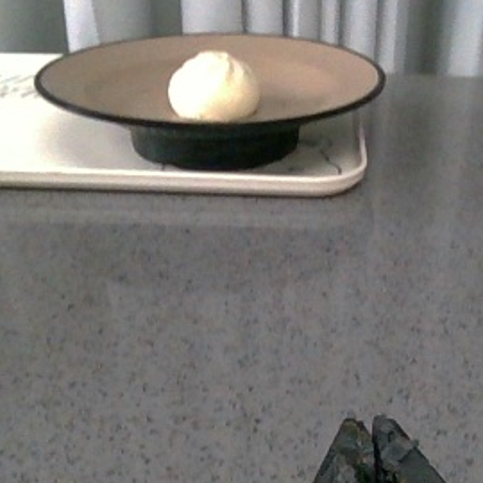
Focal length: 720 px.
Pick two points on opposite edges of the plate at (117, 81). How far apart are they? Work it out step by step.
True size ≈ 18.8 cm
Edges: (49, 101), (369, 101)
Size in the image = 369 − 49 = 320 px
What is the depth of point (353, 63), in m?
0.507
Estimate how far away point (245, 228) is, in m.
0.389
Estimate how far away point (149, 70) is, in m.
0.529
